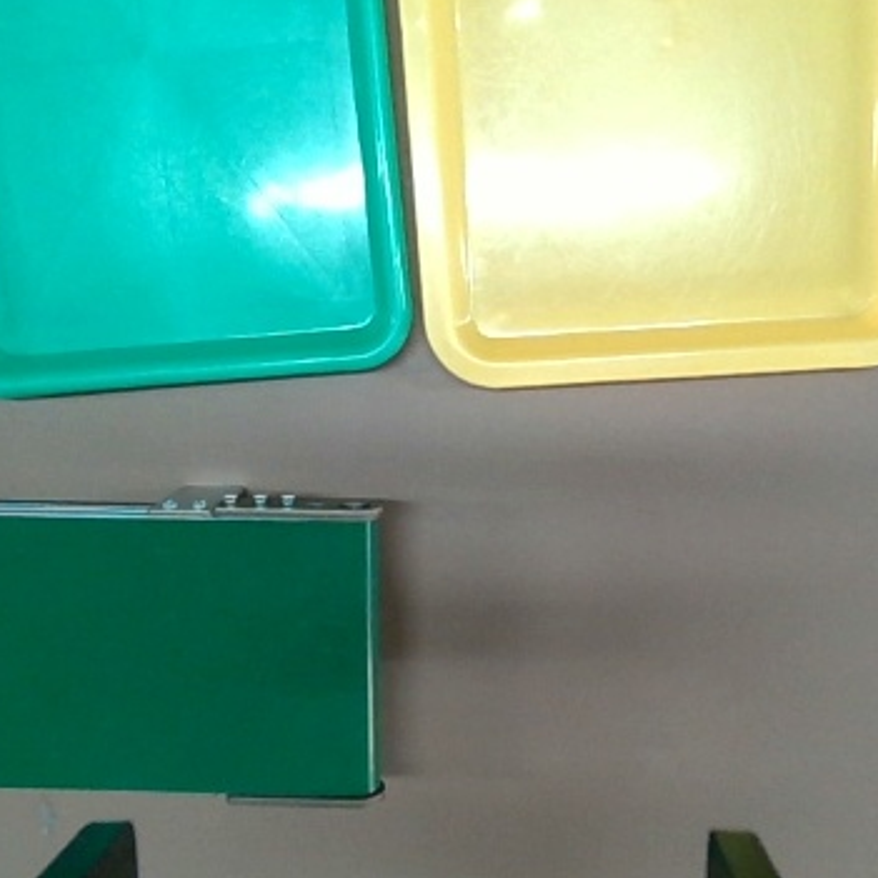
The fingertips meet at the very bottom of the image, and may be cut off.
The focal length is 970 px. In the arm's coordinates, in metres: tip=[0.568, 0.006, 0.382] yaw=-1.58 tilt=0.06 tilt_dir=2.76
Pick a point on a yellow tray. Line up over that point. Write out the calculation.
Yellow tray: at (674, 123)
Going straight down, the gripper lands at: (483, 488)
Error right in the picture ≈ 0.102 m
Error up in the picture ≈ 0.192 m
Picture right, in the arm's axes = (cos(yaw), sin(yaw)) = (cos(-1.58), sin(-1.58)) = (-0.009, -1.000)
Picture up, in the arm's axes = (-sin(yaw), cos(yaw)) = (1.000, -0.009)
Move = error right · picture right + error up · picture up = 0.102 · (-0.009, -1.000) + 0.192 · (1.000, -0.009) = (0.191, -0.104) m
Goal = tip + move = (0.568, 0.006) + (0.191, -0.104) = (0.759, -0.098) m
Distance to move = √(0.191² + (-0.104)²) = 0.217 m
Already lined up (within 0.02 m)? 0.217 ≥ 0.02, so no
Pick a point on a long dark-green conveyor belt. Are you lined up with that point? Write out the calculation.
Long dark-green conveyor belt: at (26, 649)
Going straight down, the gripper lands at: (483, 488)
Error right in the picture ≈ -0.234 m
Error up in the picture ≈ -0.070 m
Picture right, in the arm's axes = (cos(yaw), sin(yaw)) = (cos(-1.58), sin(-1.58)) = (-0.009, -1.000)
Picture up, in the arm's axes = (-sin(yaw), cos(yaw)) = (1.000, -0.009)
Move = error right · picture right + error up · picture up = -0.234 · (-0.009, -1.000) + (-0.070) · (1.000, -0.009) = (-0.068, 0.235) m
Goal = tip + move = (0.568, 0.006) + (-0.068, 0.235) = (0.500, 0.241) m
Distance to move = √((-0.068)² + 0.235²) = 0.245 m
Lined up (within 0.02 m)? 0.245 ≥ 0.02, so no
